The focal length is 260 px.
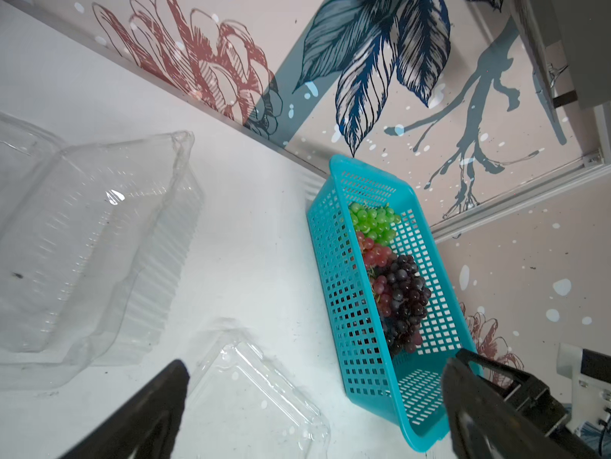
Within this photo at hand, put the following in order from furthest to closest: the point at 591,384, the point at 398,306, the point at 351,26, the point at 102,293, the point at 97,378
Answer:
the point at 398,306
the point at 351,26
the point at 591,384
the point at 102,293
the point at 97,378

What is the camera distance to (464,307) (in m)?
0.700

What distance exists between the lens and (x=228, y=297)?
0.999 ft

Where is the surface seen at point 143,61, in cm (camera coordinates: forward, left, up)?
(36.7, 22.9, 22.2)

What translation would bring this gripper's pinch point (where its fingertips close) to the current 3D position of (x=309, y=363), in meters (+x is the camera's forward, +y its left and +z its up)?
(0.245, -0.004, -0.115)

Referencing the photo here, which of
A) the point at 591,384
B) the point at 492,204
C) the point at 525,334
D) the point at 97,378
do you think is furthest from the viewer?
the point at 492,204

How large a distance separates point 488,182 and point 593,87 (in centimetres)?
41.8

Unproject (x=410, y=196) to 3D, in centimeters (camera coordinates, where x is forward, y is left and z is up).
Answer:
(51.9, -21.6, 6.3)

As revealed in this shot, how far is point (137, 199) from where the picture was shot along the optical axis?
0.922ft

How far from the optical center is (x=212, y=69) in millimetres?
383

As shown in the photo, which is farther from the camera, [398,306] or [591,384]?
[398,306]

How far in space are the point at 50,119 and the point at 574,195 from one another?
3.058 feet

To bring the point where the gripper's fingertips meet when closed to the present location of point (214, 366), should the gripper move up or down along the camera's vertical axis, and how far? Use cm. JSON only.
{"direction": "down", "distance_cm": 8.2}

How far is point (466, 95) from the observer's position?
0.442 metres

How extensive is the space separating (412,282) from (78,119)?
500 mm

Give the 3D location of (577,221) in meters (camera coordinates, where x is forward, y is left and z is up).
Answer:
(0.559, -0.612, 0.017)

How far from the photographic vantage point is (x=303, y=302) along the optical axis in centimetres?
37.2

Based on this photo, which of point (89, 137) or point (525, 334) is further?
point (525, 334)

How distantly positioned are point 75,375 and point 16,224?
0.404ft

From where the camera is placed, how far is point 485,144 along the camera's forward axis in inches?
21.08

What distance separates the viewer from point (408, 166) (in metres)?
0.586

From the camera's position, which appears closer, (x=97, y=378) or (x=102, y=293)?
(x=97, y=378)

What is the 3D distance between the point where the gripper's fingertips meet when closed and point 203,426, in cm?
21.4

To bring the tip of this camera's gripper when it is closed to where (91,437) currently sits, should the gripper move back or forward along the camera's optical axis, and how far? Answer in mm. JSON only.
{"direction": "back", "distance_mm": 31}

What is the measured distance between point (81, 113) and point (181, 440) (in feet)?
1.043

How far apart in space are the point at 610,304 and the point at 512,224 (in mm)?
237

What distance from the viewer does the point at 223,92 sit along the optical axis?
412 mm
